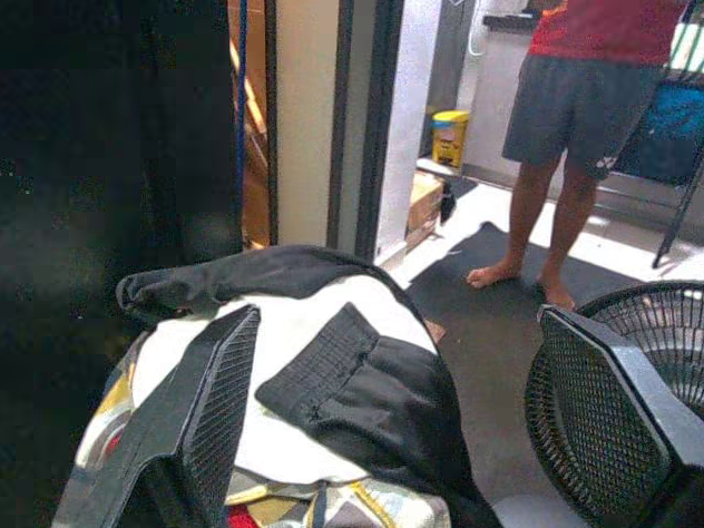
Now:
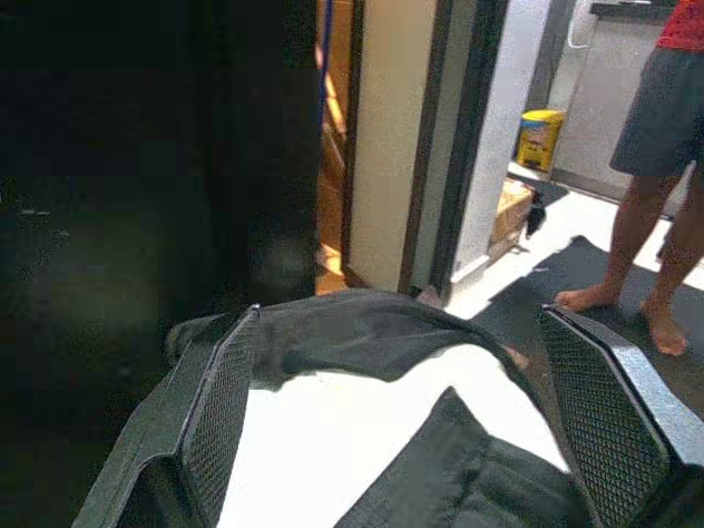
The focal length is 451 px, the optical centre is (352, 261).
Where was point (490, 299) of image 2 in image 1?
[411, 280]
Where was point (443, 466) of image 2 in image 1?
[343, 349]
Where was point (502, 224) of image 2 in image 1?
[418, 213]
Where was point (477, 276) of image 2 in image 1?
[397, 261]
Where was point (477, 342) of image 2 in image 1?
[371, 274]
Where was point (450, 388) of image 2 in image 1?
[349, 302]
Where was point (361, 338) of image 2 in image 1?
[278, 272]
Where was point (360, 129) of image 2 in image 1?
[279, 128]
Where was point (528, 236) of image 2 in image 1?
[442, 224]
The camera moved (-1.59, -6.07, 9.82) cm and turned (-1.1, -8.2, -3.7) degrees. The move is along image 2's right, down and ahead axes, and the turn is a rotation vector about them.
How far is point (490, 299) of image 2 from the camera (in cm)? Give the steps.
In image 1: (411, 280)
Lens distortion: small
Without the rotation = (411, 280) rotated by (1.1, 8.2, 3.7) degrees = (477, 278)
Disparity in y = 278 - 299 = -21 px
Pixels from centre = 278 - 261 = 17 px
Depth = (focal length * move down - pixels from centre * move ahead) / disparity = (451 * (-6.07) - 17 * 9.82) / (-21) = (-2737.57 - 166.94) / (-21) = -2904.51 / (-21) = 138.3 cm
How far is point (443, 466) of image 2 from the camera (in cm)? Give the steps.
In image 1: (343, 349)
Lens distortion: small
Without the rotation = (343, 349) rotated by (1.1, 8.2, 3.7) degrees = (402, 342)
Disparity in y = 342 - 466 = -124 px
Pixels from centre = 342 - 261 = 81 px
Depth = (focal length * move down - pixels from centre * move ahead) / disparity = (451 * (-6.07) - 81 * 9.82) / (-124) = (-2737.57 - 795.42) / (-124) = -3532.99 / (-124) = 28.5 cm
